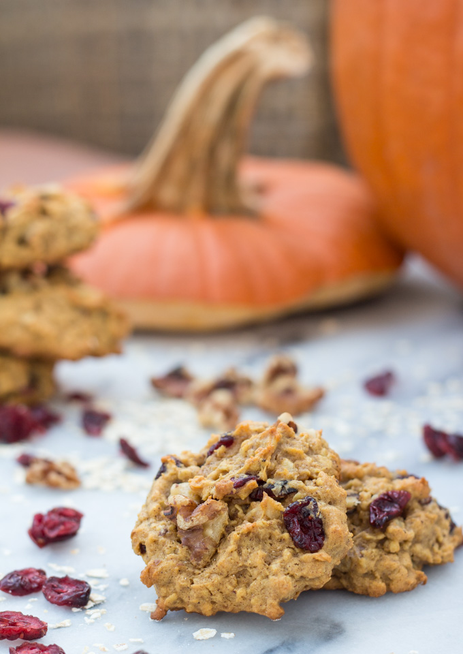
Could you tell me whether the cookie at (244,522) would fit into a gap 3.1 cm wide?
no
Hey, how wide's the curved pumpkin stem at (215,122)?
3.9 cm
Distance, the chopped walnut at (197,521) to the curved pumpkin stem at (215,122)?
28.5 cm
